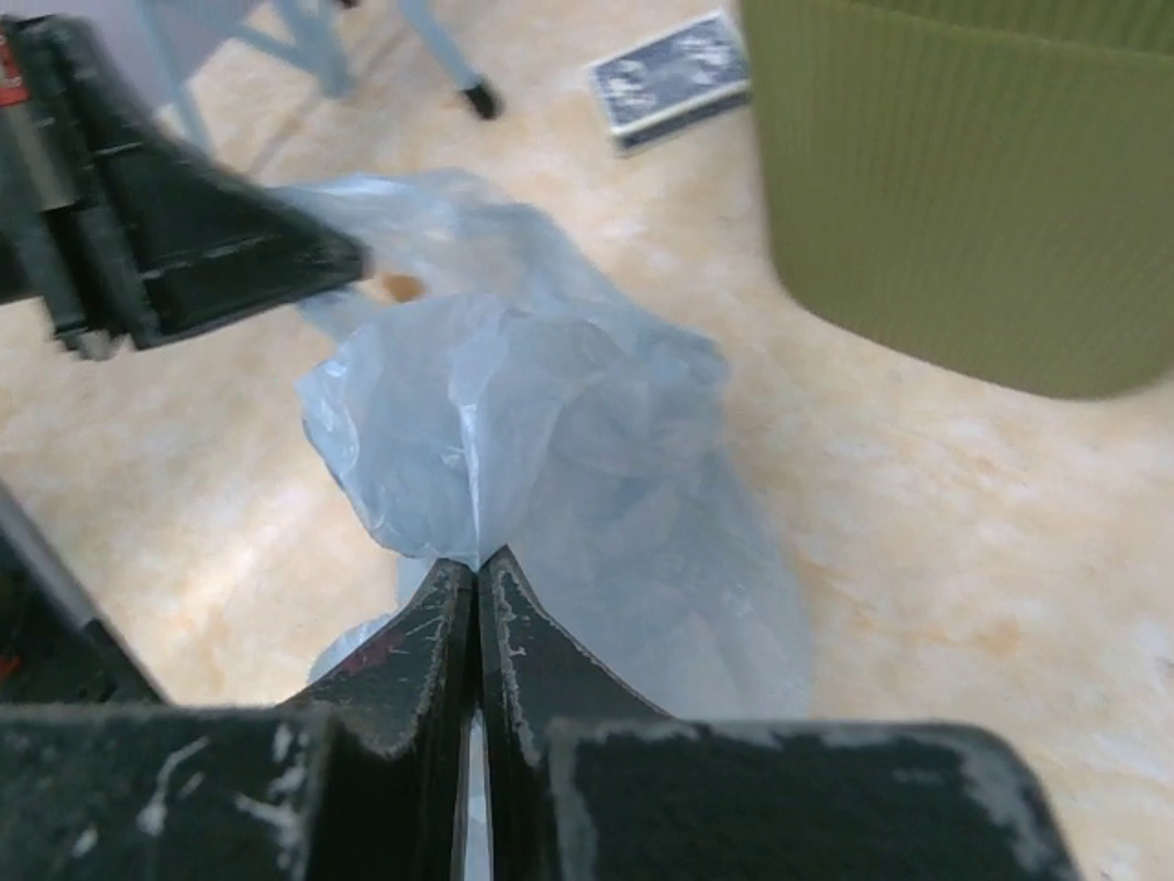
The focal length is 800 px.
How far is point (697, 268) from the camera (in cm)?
43.3
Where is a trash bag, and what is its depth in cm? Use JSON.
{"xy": [512, 402], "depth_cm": 15.3}
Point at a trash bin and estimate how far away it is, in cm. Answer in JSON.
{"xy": [1015, 145], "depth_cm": 23.2}
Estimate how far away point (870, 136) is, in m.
0.266
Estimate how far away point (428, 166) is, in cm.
52.4
